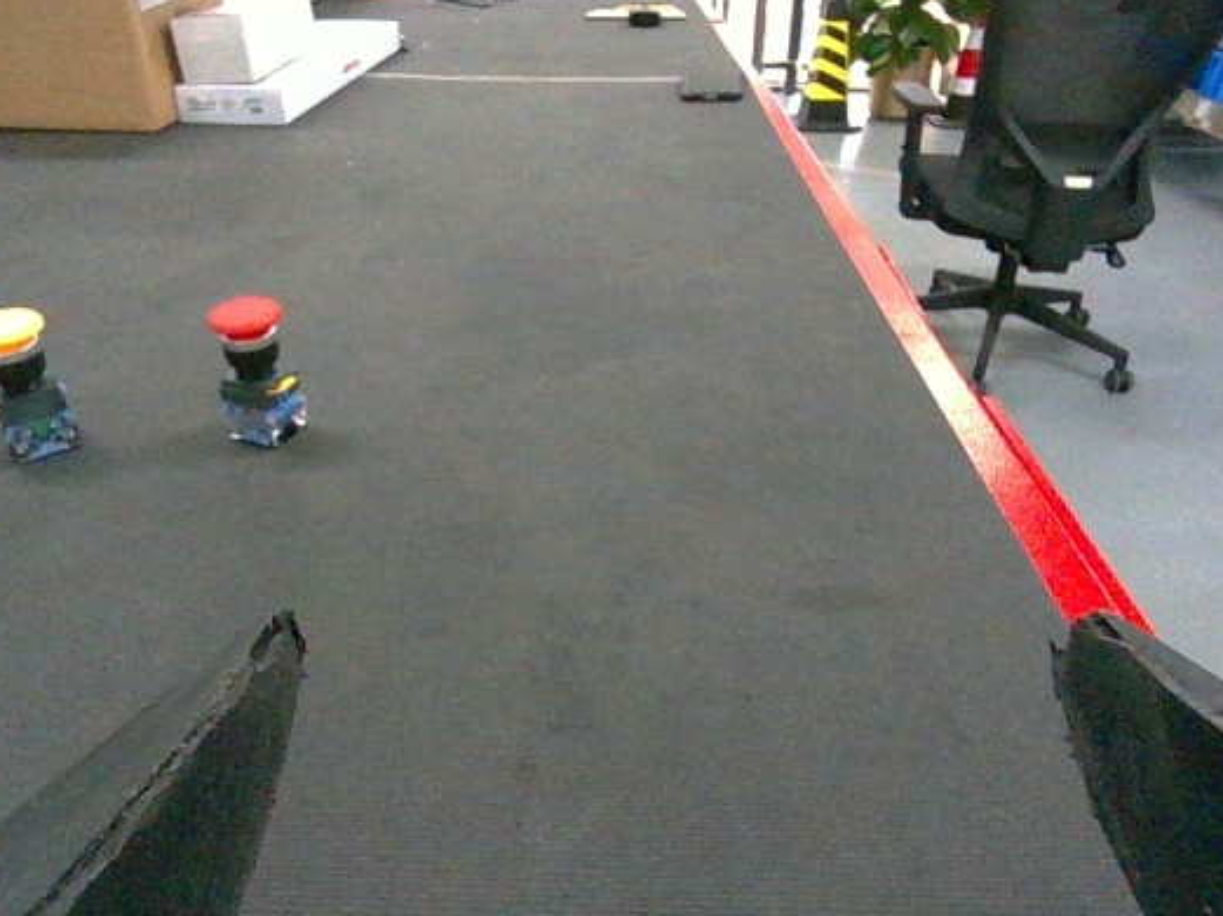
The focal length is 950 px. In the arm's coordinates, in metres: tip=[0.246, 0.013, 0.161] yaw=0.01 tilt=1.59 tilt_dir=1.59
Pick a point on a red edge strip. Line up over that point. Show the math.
Red edge strip: at (1080, 583)
Going straight down, the gripper lands: below the image
Error right in the image ≈ 0.221 m
Error up in the image ≈ 0.282 m
Image right, in the arm's axes = (cos(yaw), sin(yaw)) = (cos(0.01), sin(0.01)) = (1.000, 0.010)
Image up, in the arm's axes = (-sin(yaw), cos(yaw)) = (-0.010, 1.000)
Move = error right × image right + error up × image up = 0.221 × (1.000, 0.010) + 0.282 × (-0.010, 1.000) = (0.218, 0.284) m
Goal = tip + move = (0.246, 0.013) + (0.218, 0.284) = (0.464, 0.297) m
Length of the move = √(0.218² + 0.284²) = 0.358 m
Lined up to begin with (within 0.02 m)? 0.358 ≥ 0.02, so no
